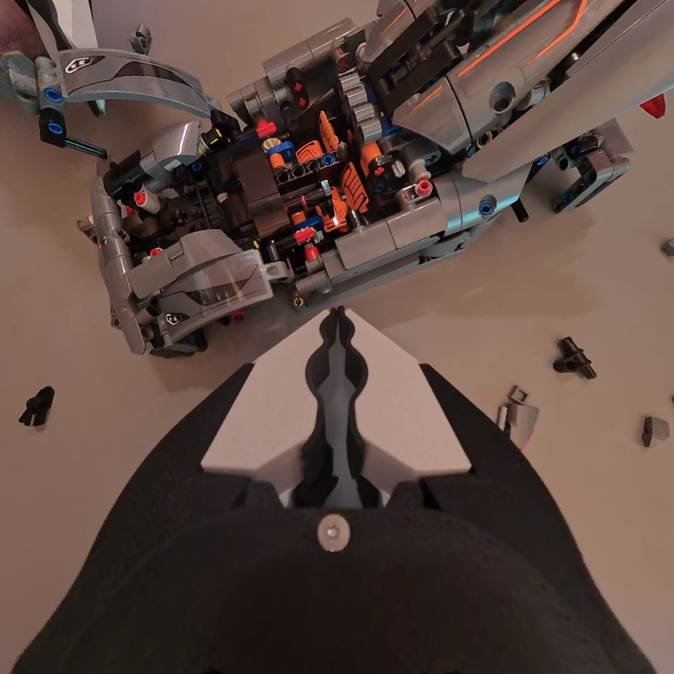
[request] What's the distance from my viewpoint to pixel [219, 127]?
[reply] 13.6 cm
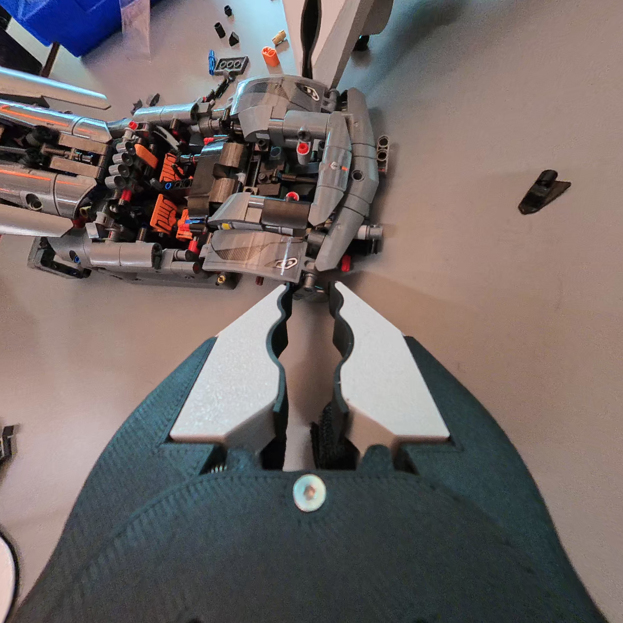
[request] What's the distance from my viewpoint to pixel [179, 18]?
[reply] 28.1 cm
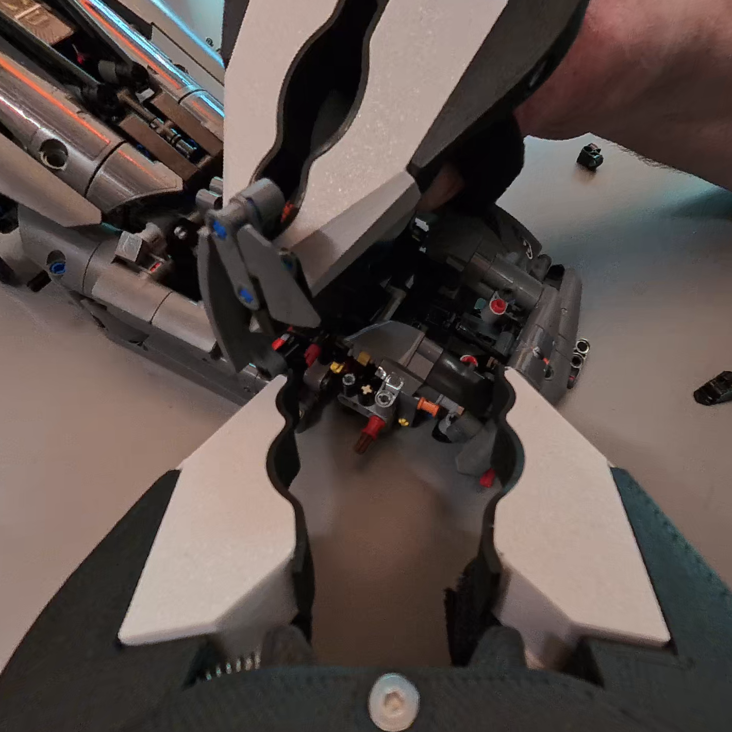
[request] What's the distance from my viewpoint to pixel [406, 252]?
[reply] 17.3 cm
